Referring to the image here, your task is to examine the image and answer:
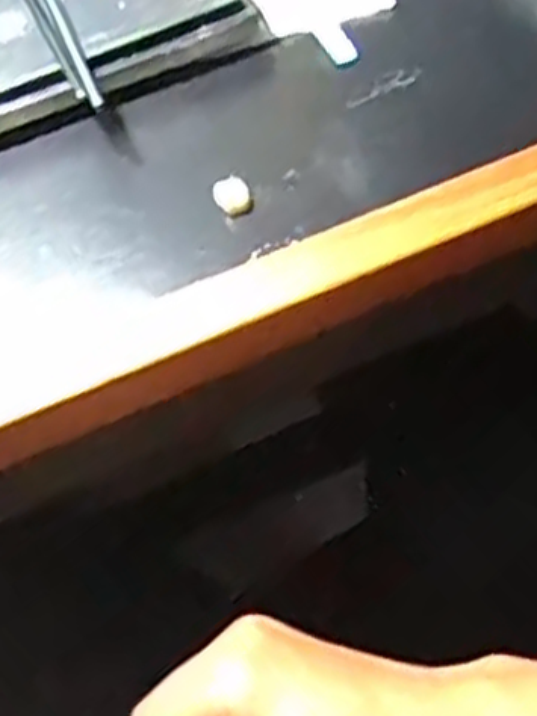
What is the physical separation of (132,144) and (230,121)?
1.52 inches

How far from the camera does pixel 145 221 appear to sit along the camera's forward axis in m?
0.379

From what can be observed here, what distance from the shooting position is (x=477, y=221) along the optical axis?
360 millimetres

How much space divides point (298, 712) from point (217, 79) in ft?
0.801

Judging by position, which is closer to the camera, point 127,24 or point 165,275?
point 165,275

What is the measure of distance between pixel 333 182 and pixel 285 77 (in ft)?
0.216

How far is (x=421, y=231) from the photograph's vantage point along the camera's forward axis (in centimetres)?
35.8

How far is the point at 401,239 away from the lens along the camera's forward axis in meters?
0.359

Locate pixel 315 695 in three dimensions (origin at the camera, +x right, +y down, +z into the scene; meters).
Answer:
(0.016, 0.111, 0.343)

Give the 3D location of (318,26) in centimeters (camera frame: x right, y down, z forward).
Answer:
(2.1, -13.5, 42.7)

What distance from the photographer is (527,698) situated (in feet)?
1.129

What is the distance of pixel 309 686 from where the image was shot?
0.345m

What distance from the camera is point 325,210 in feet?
1.208

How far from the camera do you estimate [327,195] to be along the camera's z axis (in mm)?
372

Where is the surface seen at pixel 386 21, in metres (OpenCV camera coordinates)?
(0.048, -0.137, 0.425)

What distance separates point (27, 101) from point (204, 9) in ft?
0.252

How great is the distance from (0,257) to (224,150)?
0.296 feet

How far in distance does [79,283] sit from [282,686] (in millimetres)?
155

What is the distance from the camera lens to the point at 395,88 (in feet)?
1.317
